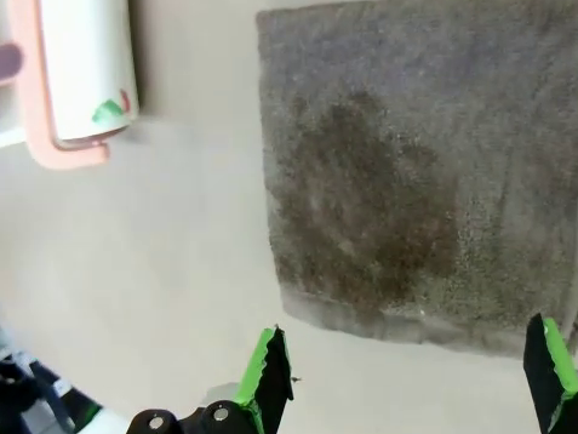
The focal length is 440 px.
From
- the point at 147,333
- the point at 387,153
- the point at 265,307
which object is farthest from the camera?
the point at 147,333

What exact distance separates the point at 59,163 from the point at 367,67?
0.174m

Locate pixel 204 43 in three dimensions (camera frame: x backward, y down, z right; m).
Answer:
(-0.218, -0.091, -0.046)

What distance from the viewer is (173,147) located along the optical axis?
253mm

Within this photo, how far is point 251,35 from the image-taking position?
0.203m

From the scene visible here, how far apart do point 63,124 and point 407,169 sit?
0.175 m

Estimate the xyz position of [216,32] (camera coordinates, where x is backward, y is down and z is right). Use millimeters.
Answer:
(-212, -94, -38)

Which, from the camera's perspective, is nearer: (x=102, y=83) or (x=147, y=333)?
(x=102, y=83)

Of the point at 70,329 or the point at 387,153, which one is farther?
the point at 70,329

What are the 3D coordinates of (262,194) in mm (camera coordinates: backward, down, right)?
(-233, -12, -14)

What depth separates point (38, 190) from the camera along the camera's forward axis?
36.0cm

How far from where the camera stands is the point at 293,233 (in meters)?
0.219

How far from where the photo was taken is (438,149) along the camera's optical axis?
16.8 centimetres

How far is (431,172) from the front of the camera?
173mm

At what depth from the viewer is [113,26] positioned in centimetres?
21.5

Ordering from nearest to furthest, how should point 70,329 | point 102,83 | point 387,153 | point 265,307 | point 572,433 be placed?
point 572,433 < point 387,153 < point 102,83 < point 265,307 < point 70,329

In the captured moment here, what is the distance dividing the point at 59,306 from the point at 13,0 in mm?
327

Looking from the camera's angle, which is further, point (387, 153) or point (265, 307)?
point (265, 307)

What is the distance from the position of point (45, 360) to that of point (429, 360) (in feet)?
1.721

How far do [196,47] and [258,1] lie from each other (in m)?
0.045

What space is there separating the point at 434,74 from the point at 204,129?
0.428 feet

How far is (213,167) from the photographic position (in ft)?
0.798

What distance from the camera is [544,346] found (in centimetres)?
10.8
